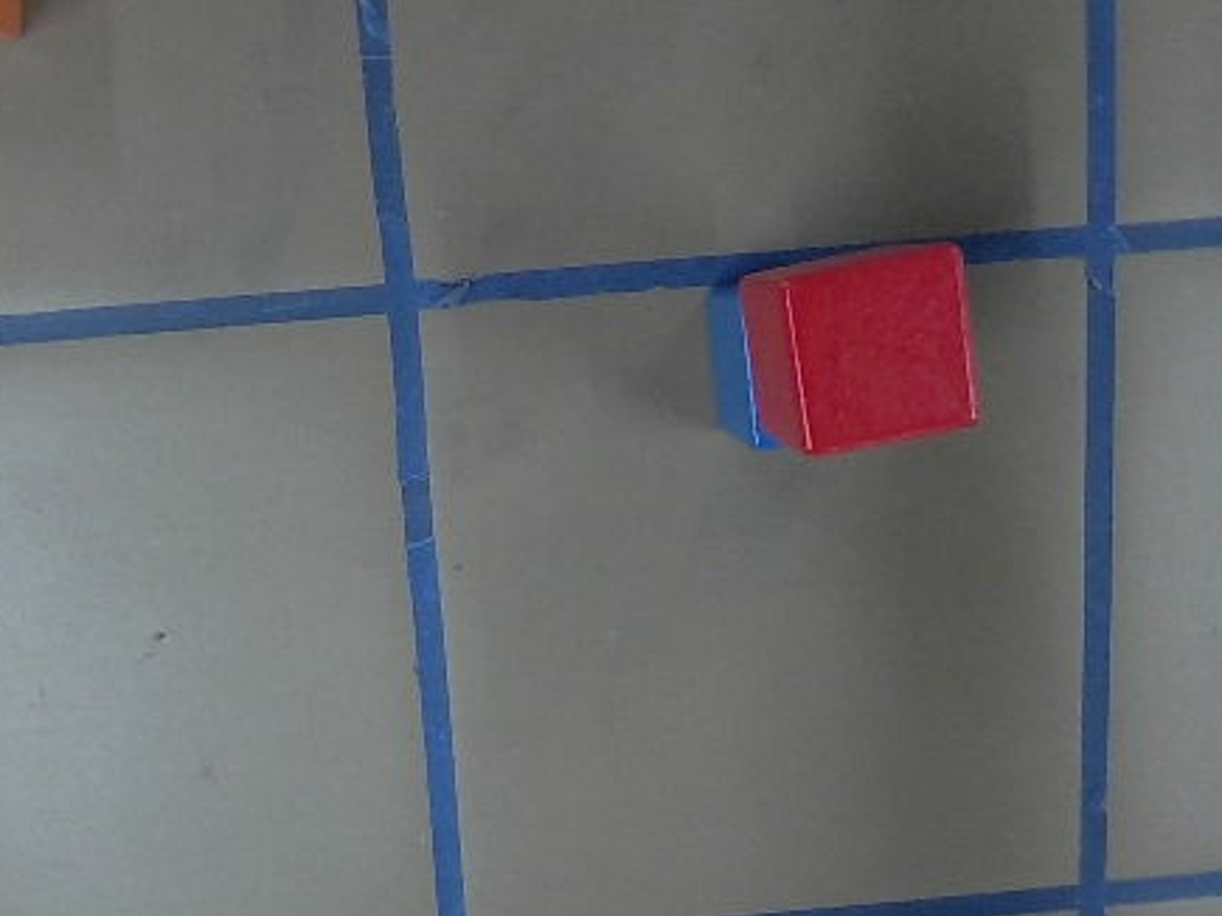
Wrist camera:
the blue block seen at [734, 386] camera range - 41.5 centimetres.
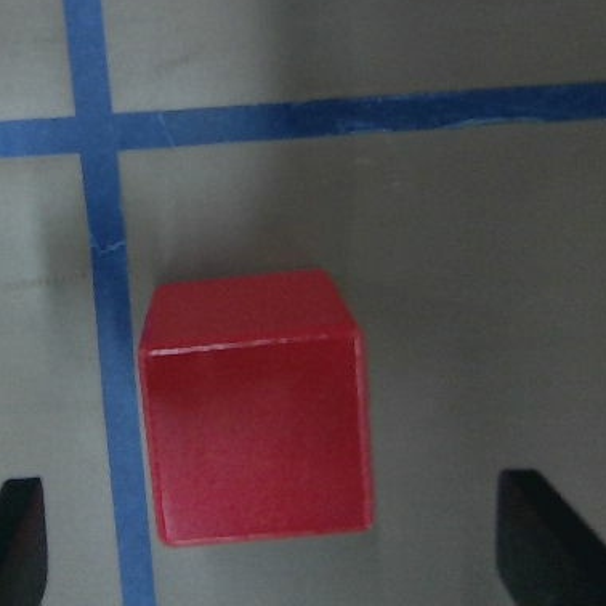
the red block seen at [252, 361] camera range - 15.8 centimetres.
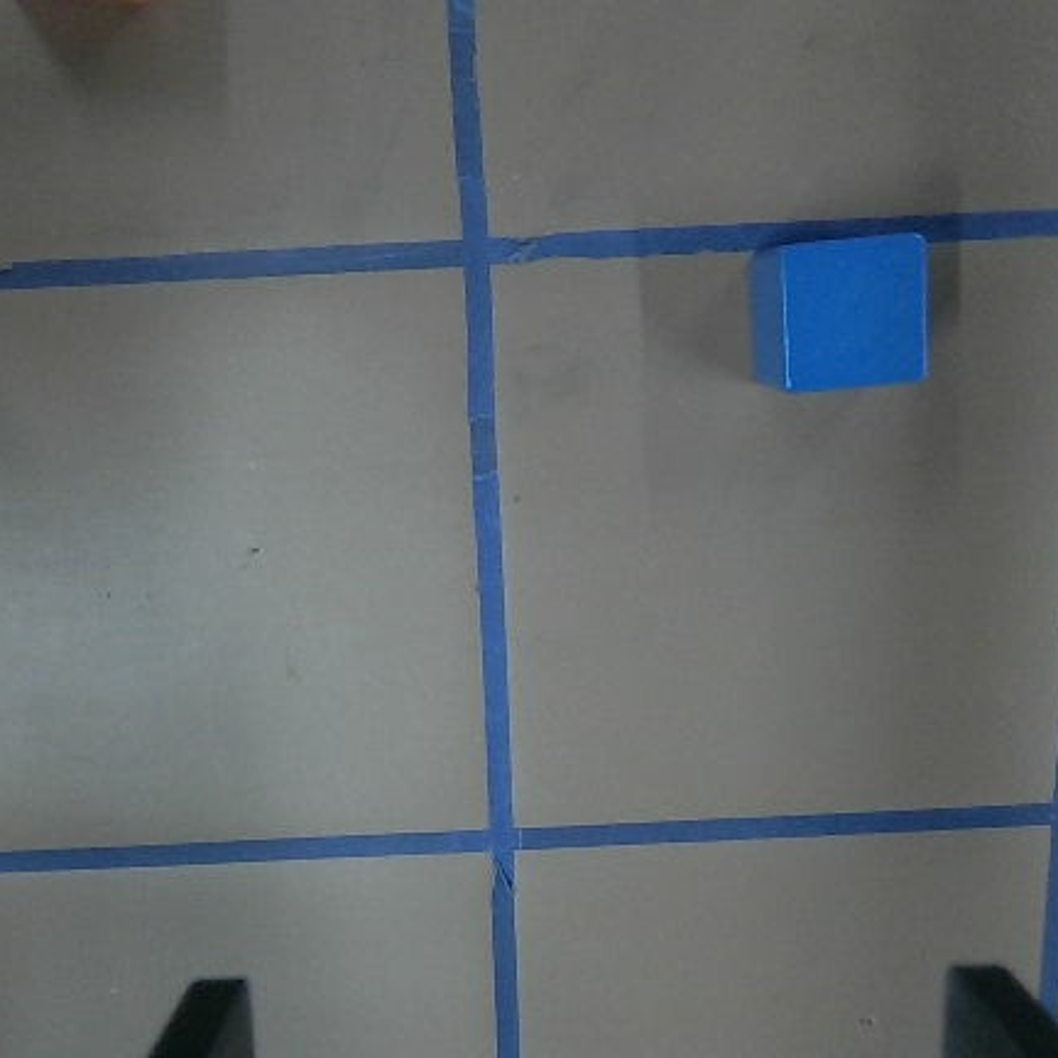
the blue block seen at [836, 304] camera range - 38.5 centimetres.
